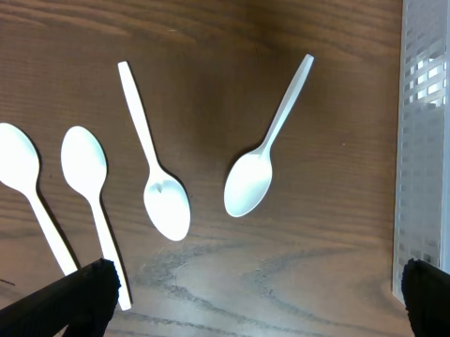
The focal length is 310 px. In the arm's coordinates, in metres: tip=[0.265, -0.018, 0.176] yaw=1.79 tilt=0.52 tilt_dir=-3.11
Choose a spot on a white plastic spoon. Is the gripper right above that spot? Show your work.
White plastic spoon: pixel (166, 199)
Going straight down, the gripper lands at: (234, 217)
Gap right in the picture ≈ -0.062 m
Gap up in the picture ≈ 0.016 m
Picture right, in the arm's axes = (cos(yaw), sin(yaw)) = (cos(1.79), sin(1.79)) = (-0.217, 0.976)
Picture up, in the arm's axes = (-sin(yaw), cos(yaw)) = (-0.976, -0.217)
Move = gap right · picture right + gap up · picture up = -0.062 · (-0.217, 0.976) + 0.016 · (-0.976, -0.217) = (-0.002, -0.064) m
Target = tip + move = (0.265, -0.018) + (-0.002, -0.064) = (0.263, -0.082) m
Distance to move = √((-0.002)² + (-0.064)²) = 0.064 m
Lined up (within 0.02 m)? 0.064 ≥ 0.02, so no
